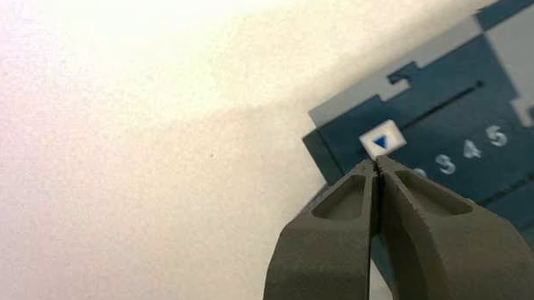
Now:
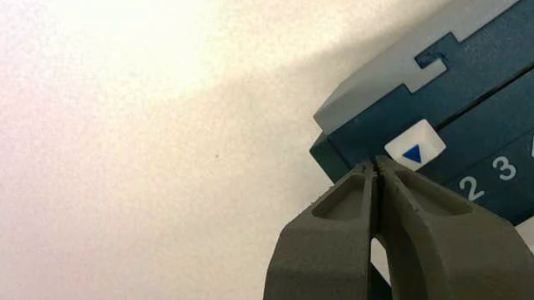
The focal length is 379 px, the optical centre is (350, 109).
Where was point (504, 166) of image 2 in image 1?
[445, 162]
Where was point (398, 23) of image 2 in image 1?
[377, 61]
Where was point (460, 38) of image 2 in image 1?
[420, 66]
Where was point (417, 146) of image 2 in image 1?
[384, 138]
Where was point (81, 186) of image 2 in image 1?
[81, 172]
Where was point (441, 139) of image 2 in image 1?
[402, 136]
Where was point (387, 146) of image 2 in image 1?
[361, 137]
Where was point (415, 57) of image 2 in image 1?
[388, 76]
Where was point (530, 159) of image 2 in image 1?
[463, 158]
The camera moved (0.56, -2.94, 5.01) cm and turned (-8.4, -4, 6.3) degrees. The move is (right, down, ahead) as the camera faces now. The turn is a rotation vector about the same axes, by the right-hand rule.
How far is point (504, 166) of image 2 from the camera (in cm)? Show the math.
Same point in image 1: (445, 162)
Lens distortion: small
Without the rotation = (445, 162) rotated by (8.4, 4, -6.3) degrees = (475, 94)
Shift in y = 94 - 166 = -72 px
Pixels from centre = 94 - 109 = -15 px
Depth = (focal length * move down - pixels from centre * move ahead) / shift = (379 * (-2.94) - (-15) * 5.01) / (-72) = (-1114.26 - (-75.15)) / (-72) = -1039.11 / (-72) = 14.4 cm
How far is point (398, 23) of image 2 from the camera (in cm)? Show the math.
Same point in image 1: (377, 61)
Lens distortion: small
Without the rotation = (377, 61) rotated by (8.4, 4, -6.3) degrees = (396, -2)
Shift in y = -2 - 23 = -25 px
Pixels from centre = -2 - 109 = -111 px
Depth = (focal length * move down - pixels from centre * move ahead) / shift = (379 * (-2.94) - (-111) * 5.01) / (-25) = (-1114.26 - (-556.11)) / (-25) = -558.15 / (-25) = 22.3 cm
